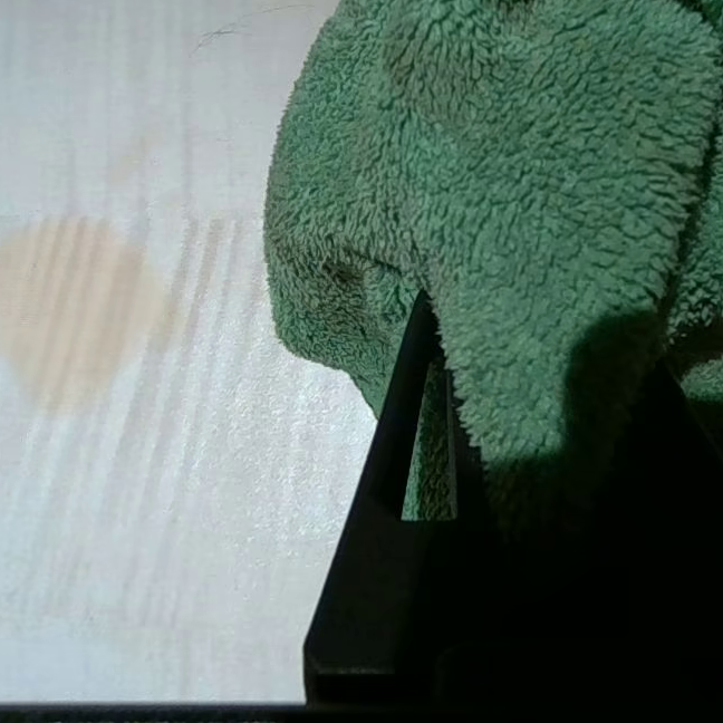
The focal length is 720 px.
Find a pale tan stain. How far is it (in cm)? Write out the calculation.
Pixel: (65, 305)
Endpoints: (0, 354), (140, 248)
Size in the image = √((140 − 0)² + (354 − 248)²) = 176 px
Physical size ≈ 6.0 cm
Distance = focal length × physical size / size in the image = 720 × 6.0 / 176 = 24.5 cm
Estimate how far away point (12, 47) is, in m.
0.27
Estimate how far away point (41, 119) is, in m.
0.26
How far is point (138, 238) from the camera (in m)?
0.25
